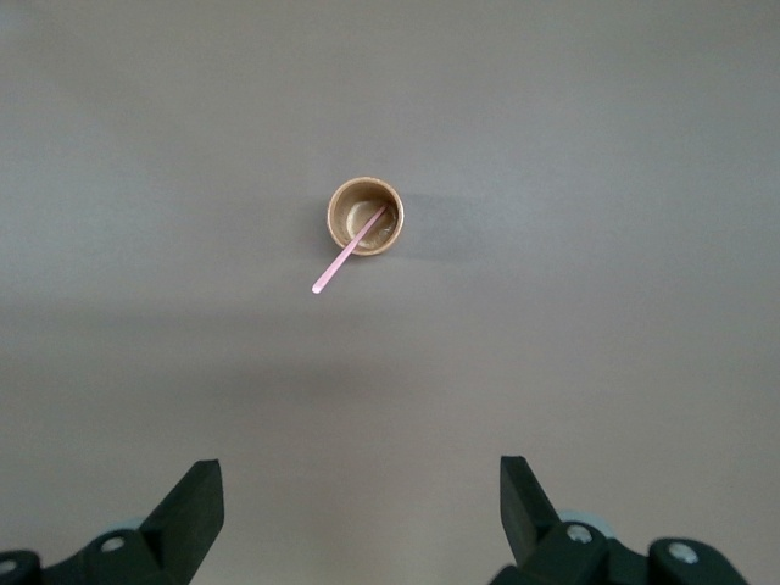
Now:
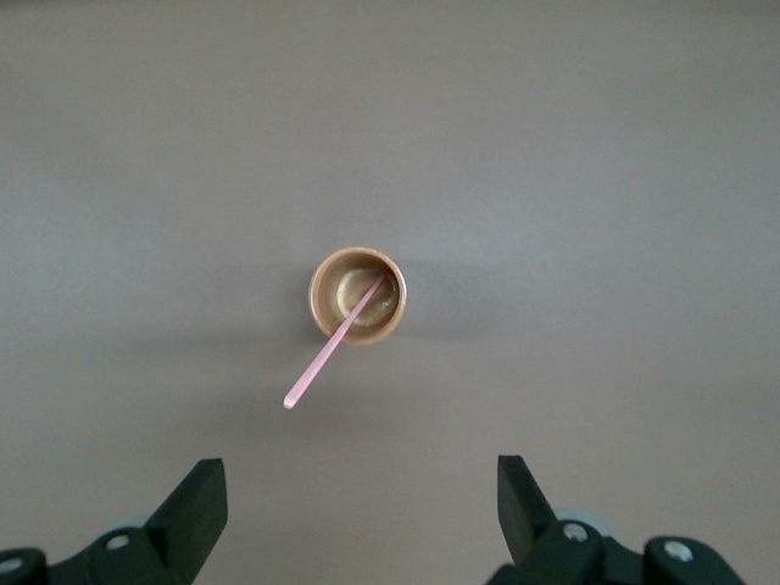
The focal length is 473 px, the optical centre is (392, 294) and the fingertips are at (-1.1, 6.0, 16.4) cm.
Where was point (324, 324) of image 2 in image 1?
[339, 239]
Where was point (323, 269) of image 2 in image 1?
[337, 195]
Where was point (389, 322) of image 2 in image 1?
[389, 242]
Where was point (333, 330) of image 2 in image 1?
[344, 247]
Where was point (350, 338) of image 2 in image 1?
[355, 257]
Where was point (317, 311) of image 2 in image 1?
[333, 228]
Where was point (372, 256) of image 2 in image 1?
[377, 185]
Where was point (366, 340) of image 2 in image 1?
[371, 253]
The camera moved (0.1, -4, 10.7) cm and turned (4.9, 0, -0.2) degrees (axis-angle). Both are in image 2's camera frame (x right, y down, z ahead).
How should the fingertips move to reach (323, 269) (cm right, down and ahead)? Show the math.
Match in image 1: (337, 195)
Lens distortion: small
Corrected for the turn = (337, 195) rotated by (-4.9, 0, 0.2) degrees = (338, 236)
Shift in y = 236 − 269 = -33 px
Pixels from centre = 236 − 294 = -58 px
Depth = (focal length × move down − pixels from centre × move ahead) / shift = (473 × (-4) − (-58) × 10.7) / (-33) = (-1892 − (-620.6)) / (-33) = -1271.4 / (-33) = 38.5 cm
Right of the camera = (x − centre x) × depth / focal length = (323 − 392) × 38.5 / 473 = -5.6 cm
Down from the camera = (y − centre y) × depth / focal length = (269 − 294) × 38.5 / 473 = -2.0 cm
From the fingertips = (right, down, depth) − fingertips = (-5.6, -2.0, 38.5) − (-1.1, 6.0, 16.4) = (-4.5, -8.0, 22.1) cm
Would the fingertips close on that exact spot? no
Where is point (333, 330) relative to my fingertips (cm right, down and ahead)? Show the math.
Match in image 1: (344, 247)
Lens distortion: small
Corrected for the turn = (344, 247) rotated by (-4.9, 0, 0.2) degrees = (344, 287)
Shift in y = 287 − 330 = -43 px
Pixels from centre = 287 − 294 = -7 px
Depth = (focal length × move down − pixels from centre × move ahead) / shift = (473 × (-4) − (-7) × 10.7) / (-43) = (-1892 − (-74.9)) / (-43) = -1817.1 / (-43) = 42.3 cm
Right of the camera = (x − centre x) × depth / focal length = (333 − 392) × 42.3 / 473 = -5.3 cm
Down from the camera = (y − centre y) × depth / focal length = (330 − 294) × 42.3 / 473 = 3.2 cm
From the fingertips = (right, down, depth) − fingertips = (-5.3, 3.2, 42.3) − (-1.1, 6.0, 16.4) = (-4.2, -2.8, 25.9) cm
Would the fingertips close on that exact spot? no
